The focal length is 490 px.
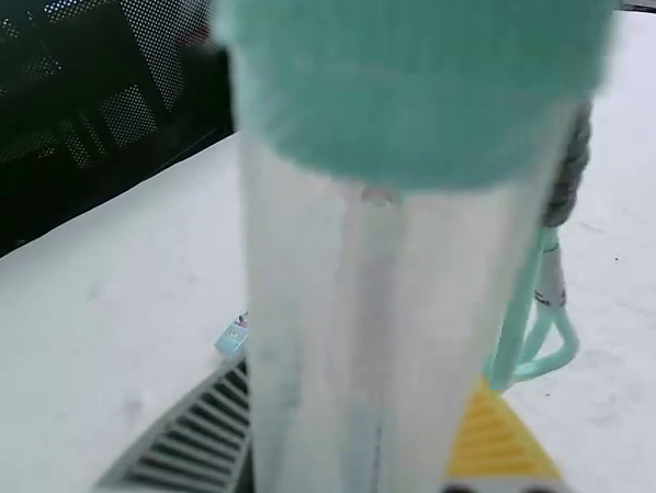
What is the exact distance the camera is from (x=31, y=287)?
1.274 feet

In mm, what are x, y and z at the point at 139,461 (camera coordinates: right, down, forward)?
(-31, 36, 83)

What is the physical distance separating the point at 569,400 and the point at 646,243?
12.3 cm

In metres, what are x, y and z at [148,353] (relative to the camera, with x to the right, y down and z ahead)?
(-0.109, 0.064, 0.302)

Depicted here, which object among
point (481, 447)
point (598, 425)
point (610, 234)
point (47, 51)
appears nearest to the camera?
point (481, 447)

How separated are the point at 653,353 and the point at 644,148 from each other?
182 mm

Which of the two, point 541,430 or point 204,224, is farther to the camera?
point 204,224

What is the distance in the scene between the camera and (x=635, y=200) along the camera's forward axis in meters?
0.32

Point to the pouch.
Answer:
[375, 316]

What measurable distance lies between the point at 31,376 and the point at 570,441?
0.999 feet

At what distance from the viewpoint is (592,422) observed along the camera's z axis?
8.69 inches

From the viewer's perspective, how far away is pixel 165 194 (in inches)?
17.78

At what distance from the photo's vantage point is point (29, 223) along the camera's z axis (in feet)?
1.88

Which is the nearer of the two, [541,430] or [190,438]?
[190,438]

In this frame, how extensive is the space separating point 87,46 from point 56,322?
319 millimetres

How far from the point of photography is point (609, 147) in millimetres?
366

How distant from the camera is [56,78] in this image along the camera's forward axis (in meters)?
0.52

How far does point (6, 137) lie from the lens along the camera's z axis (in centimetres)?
51.8
